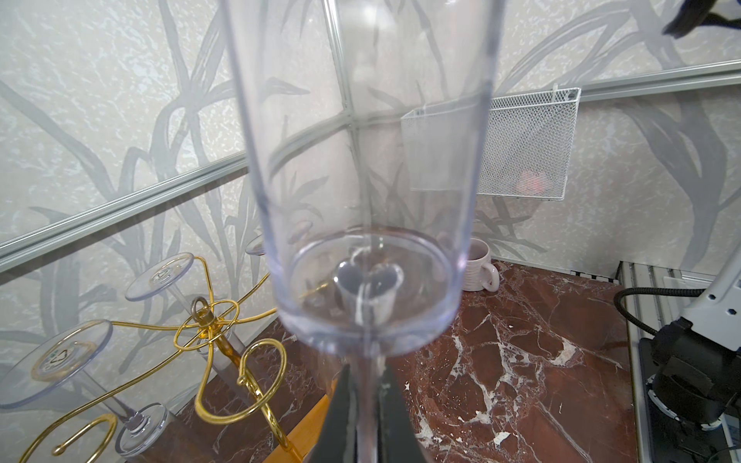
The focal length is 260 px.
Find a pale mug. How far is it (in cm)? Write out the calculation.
Position in the image: (478, 265)
Opposite edges: (481, 290), (482, 241)
Size in the image = √((482 − 481)² + (290 − 241)²) = 49 px
Physical size ≈ 11.2 cm
Distance = focal length × physical size ÷ size in the image = 260 × 11.2 ÷ 49 = 59.4 cm
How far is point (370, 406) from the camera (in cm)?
7.7
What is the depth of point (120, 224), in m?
0.467
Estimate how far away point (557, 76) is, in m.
0.521
